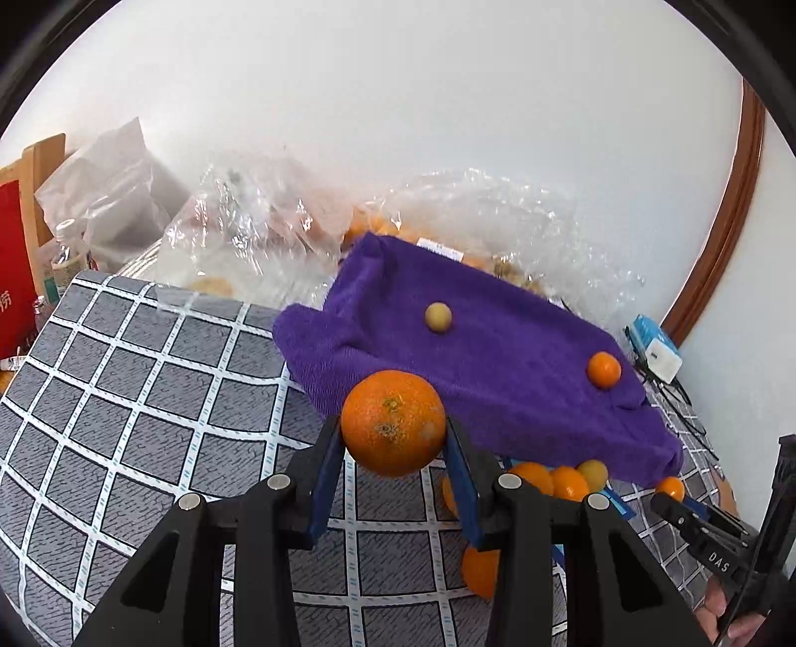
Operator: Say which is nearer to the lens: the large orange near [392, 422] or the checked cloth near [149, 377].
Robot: The nearer one is the large orange.
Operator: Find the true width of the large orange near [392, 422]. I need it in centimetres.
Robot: The large orange near [392, 422]: about 3.8 cm.
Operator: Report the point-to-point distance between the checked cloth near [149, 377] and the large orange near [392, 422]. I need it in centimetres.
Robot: They're about 15.0 cm apart.
